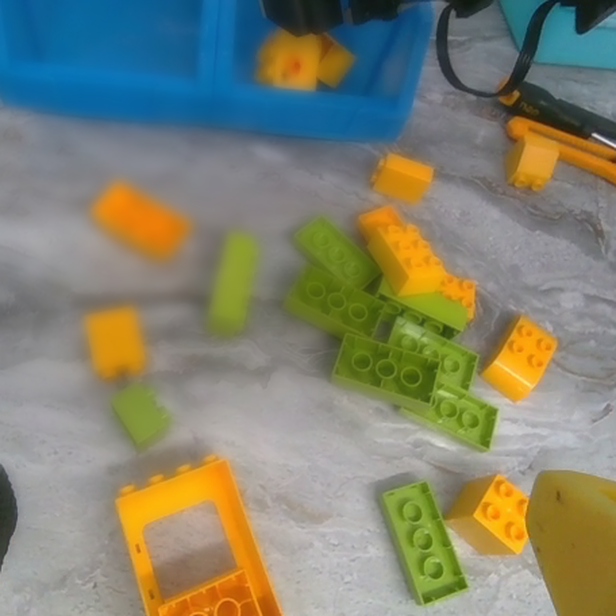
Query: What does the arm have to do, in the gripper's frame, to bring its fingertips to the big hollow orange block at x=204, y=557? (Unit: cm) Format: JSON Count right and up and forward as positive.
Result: {"right_cm": -3.3, "up_cm": -19.0, "forward_cm": 13.9}
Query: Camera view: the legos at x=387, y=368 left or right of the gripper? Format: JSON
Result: {"estimate": "right"}
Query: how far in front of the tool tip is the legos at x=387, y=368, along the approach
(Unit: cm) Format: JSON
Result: {"estimate_cm": 22.6}
